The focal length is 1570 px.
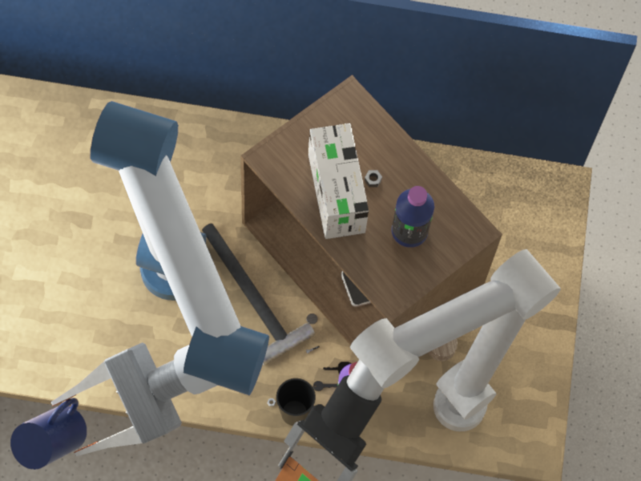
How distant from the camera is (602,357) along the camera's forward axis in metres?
3.62

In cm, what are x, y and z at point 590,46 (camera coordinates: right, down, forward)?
(48.6, -35.1, 282.8)

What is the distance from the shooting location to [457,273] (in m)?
2.66

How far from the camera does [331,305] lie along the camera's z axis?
2.90m

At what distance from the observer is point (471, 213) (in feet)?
8.79

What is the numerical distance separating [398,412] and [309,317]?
0.794 ft

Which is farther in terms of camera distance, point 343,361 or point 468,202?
point 343,361

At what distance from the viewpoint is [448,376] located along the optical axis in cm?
272.1

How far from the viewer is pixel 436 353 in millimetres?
2849

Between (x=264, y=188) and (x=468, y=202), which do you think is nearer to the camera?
(x=468, y=202)

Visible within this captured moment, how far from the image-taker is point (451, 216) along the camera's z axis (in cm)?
267.5

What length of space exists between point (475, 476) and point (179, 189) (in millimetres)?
1459

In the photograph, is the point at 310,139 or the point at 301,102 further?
the point at 301,102

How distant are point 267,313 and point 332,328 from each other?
125 millimetres

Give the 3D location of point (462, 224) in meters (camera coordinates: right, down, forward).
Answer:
(0.242, -0.028, 2.669)

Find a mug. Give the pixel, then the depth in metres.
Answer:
[49, 436], 2.378 metres

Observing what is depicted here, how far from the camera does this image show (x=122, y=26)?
302.9cm

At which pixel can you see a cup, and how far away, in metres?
(295, 400), 2.826 metres

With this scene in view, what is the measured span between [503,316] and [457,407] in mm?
354
